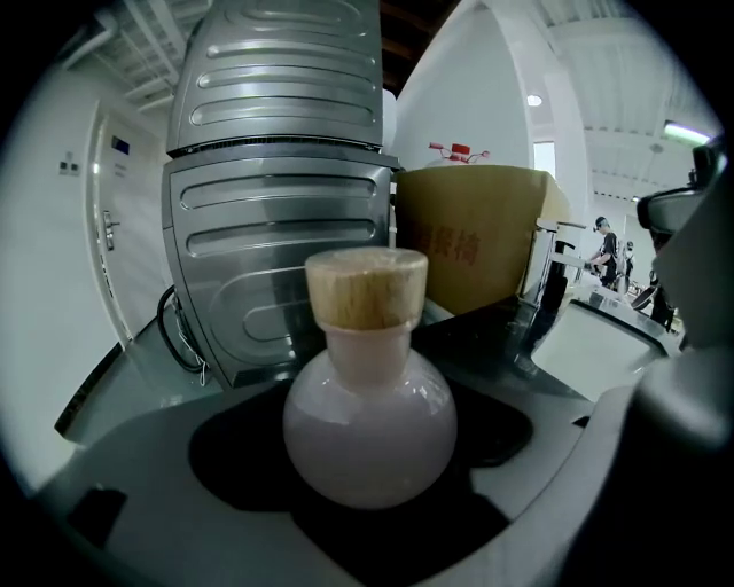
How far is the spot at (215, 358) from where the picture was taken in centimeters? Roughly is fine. 33 cm.
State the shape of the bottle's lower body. Round, like a sphere
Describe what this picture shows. A fisheye view shows a round bottle with a wooden stopper in front of stacked silver metal units and a cardboard box, with a white door on the left and people in the background on the right.
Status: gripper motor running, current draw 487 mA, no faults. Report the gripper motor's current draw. 487 mA
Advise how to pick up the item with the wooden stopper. Grip it gently and keep it upright.
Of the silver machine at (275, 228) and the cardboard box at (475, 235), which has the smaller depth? The silver machine.
